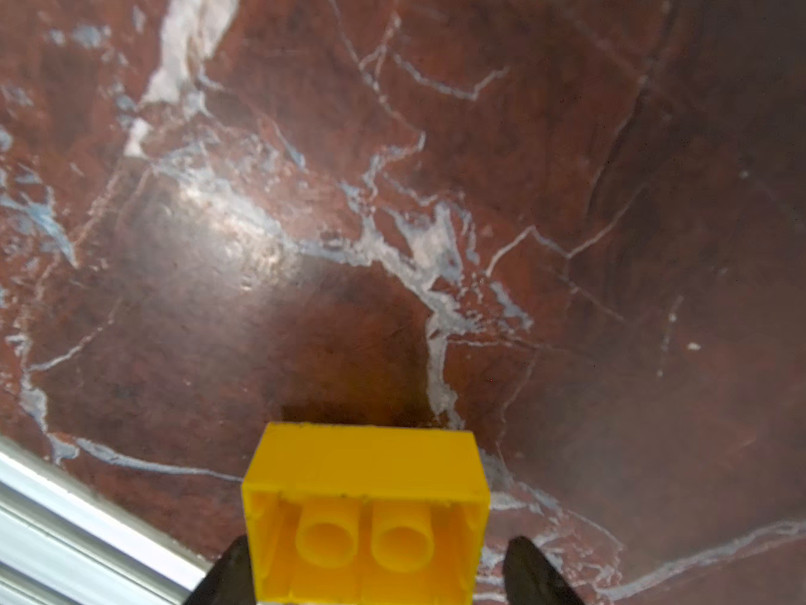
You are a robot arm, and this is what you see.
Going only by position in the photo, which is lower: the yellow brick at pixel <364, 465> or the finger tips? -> The finger tips.
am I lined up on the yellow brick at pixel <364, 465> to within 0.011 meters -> Nope.
